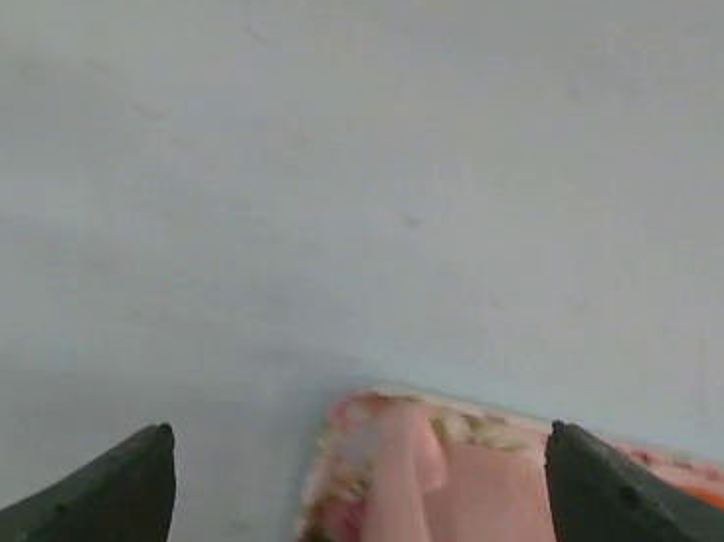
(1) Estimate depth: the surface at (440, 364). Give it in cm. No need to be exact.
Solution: 30 centimetres
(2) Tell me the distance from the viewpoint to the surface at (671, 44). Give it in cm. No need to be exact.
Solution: 24 centimetres
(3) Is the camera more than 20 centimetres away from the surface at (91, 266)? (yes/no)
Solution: yes
